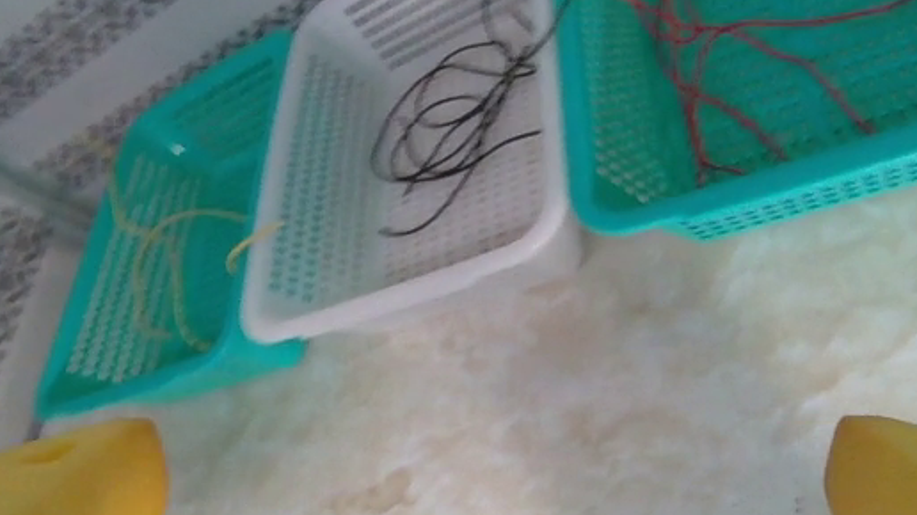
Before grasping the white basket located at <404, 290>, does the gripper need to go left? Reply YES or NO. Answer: YES
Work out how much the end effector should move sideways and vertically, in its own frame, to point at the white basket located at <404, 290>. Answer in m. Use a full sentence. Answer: The alignment correction needed for the white basket located at <404, 290> in the gripper's frame is 0.053 m to the left and 0.167 m down.
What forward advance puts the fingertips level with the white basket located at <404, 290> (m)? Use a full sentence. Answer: The approach-axis offset between the TCP and the white basket located at <404, 290> is 0.288 m.
